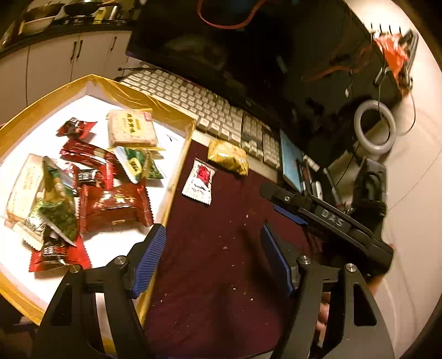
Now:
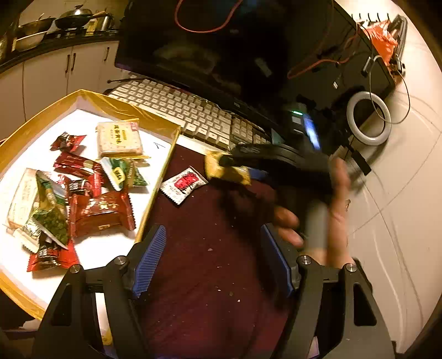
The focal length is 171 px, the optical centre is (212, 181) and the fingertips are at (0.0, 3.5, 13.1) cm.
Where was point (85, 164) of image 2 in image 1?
[96, 152]
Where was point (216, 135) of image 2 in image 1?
[228, 132]
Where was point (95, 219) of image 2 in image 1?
[110, 213]
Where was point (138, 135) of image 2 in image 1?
[152, 126]
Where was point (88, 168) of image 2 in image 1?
[99, 157]
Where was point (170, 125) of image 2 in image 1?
[185, 118]
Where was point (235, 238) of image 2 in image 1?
[246, 237]
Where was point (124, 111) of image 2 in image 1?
[137, 99]
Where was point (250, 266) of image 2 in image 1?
[259, 265]
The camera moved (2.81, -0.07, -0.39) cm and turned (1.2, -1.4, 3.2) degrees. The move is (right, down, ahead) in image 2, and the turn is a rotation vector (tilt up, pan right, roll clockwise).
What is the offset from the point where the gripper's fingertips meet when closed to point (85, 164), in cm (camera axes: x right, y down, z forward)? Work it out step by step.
In image 1: (96, 152)
Lens distortion: too large to triangulate
Depth: about 17.4 cm
Right of the camera: about -16.4 cm
Down from the camera: about -2.2 cm
From the fingertips = (right, down, depth) - fingertips = (-16.4, -2.2, 17.4) - (0.0, 3.5, 13.1) = (-16.4, -5.7, 4.3) cm
Between the fingers? no
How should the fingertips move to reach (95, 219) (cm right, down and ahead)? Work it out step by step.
In image 1: (110, 213)
Lens distortion: too large to triangulate
Depth: about 13.2 cm
Right of the camera: about -11.2 cm
Down from the camera: about 3.6 cm
From the fingertips = (right, down, depth) - fingertips = (-11.2, 3.6, 13.2) - (0.0, 3.5, 13.1) = (-11.2, 0.1, 0.1) cm
Between the fingers? no
